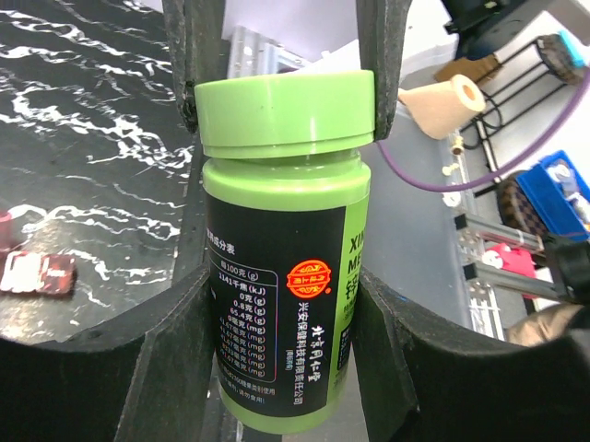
When the spot at [462, 111] and the spot at [528, 111] are compared by camera distance, the farther is the spot at [528, 111].
When the spot at [379, 49] and the spot at [502, 100] are compared by camera distance, the farther is the spot at [502, 100].
When the spot at [227, 429] and the spot at [374, 231] are compared by camera distance, the farther is the spot at [374, 231].
Judging by eye, the spot at [509, 122] is 235.1 cm from the camera.
